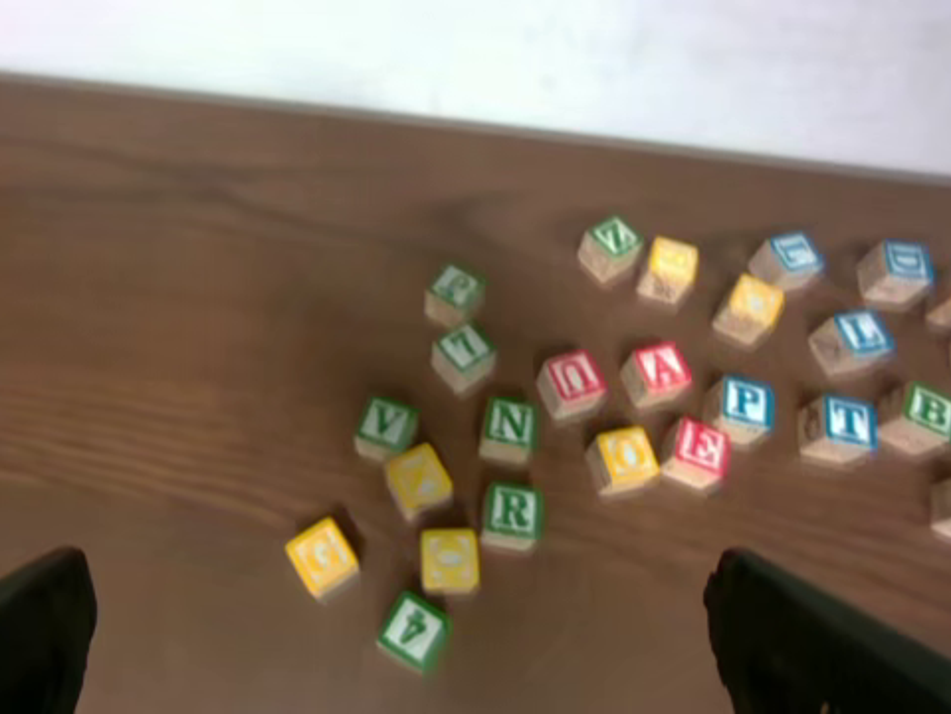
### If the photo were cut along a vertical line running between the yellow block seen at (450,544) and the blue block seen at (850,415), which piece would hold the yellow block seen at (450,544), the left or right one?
left

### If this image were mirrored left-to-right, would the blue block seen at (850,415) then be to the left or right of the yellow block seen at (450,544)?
left

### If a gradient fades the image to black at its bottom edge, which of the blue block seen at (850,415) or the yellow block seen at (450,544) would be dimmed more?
the yellow block

